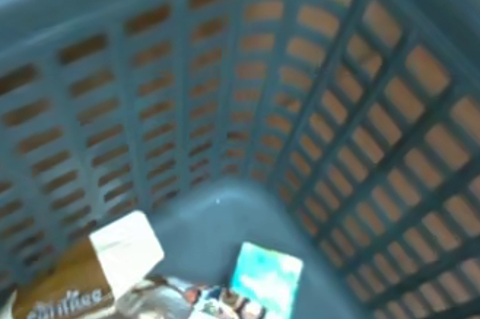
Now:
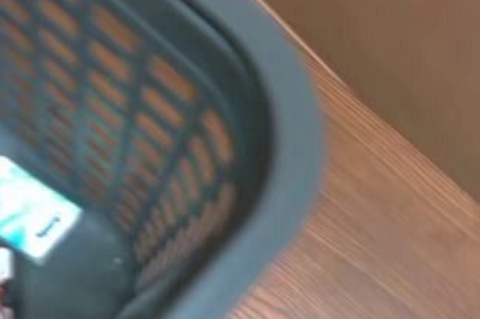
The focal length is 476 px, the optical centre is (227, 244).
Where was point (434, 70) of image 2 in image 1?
out of view
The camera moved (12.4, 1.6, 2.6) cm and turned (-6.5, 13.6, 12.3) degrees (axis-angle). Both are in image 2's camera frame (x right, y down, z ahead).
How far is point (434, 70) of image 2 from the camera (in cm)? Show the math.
Same point in image 1: out of view, so can't triangulate
Estimated depth ≈ 50.4 cm
